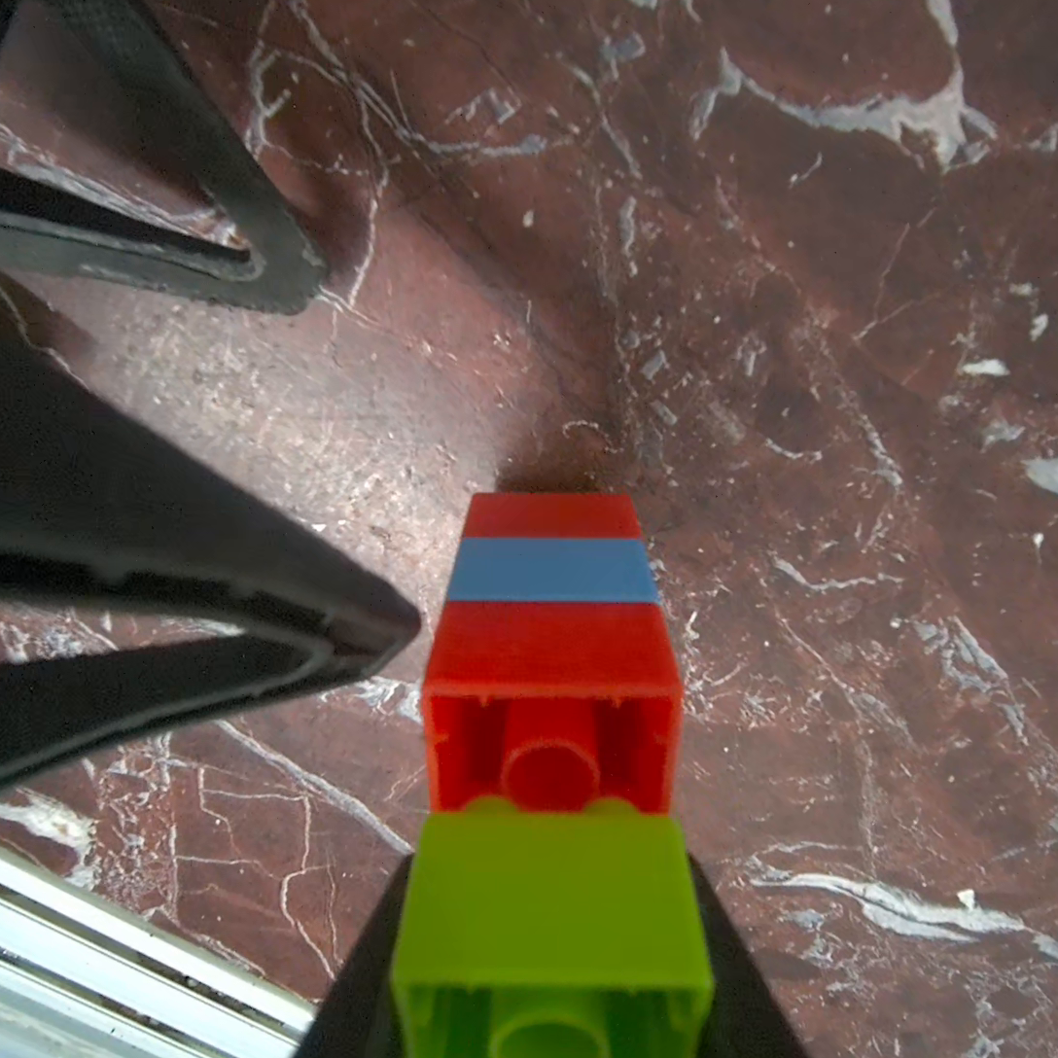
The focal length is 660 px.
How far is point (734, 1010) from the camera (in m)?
0.067
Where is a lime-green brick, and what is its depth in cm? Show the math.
Position in the image: (549, 966)
Edge pixels: (394, 953), (707, 953)
Apparent span = 707 − 394 = 313 px
Physical span ≈ 3.2 cm
Depth = focal length × physical span ÷ apparent span = 660 × 3.2 ÷ 313 = 6.7 cm
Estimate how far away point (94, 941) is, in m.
0.244
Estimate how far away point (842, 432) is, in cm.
17.1
